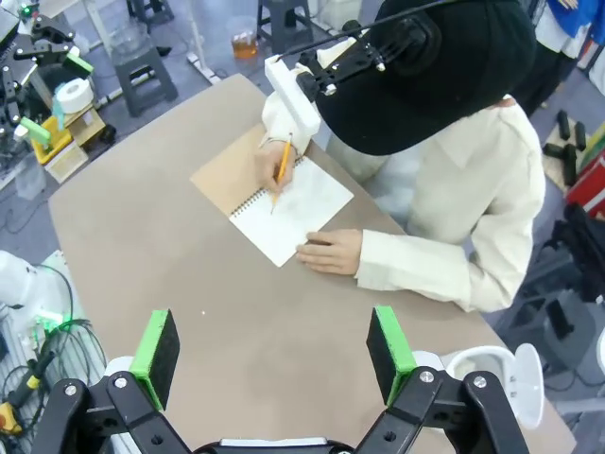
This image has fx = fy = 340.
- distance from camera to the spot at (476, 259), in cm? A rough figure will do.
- ~57 cm
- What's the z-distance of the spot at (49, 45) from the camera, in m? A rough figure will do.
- ~0.25 m
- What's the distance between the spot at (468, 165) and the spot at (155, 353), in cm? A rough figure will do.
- ~56 cm
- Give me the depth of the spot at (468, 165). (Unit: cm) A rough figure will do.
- ~53 cm
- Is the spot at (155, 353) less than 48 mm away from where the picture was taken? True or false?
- False
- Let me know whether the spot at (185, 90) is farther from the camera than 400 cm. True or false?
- False
